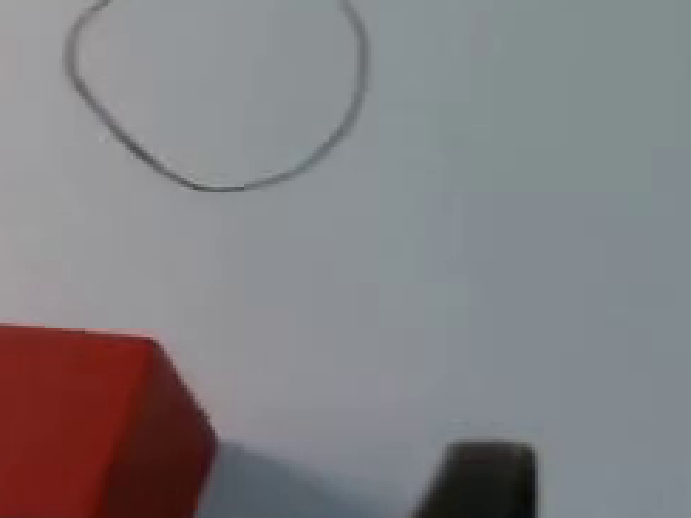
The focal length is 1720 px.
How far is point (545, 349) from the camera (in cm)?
45.4
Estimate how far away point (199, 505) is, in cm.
43.7
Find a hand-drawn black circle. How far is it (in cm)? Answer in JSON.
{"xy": [137, 148], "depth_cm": 51.5}
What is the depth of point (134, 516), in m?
0.400
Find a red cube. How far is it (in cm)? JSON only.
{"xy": [60, 454], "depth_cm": 38.6}
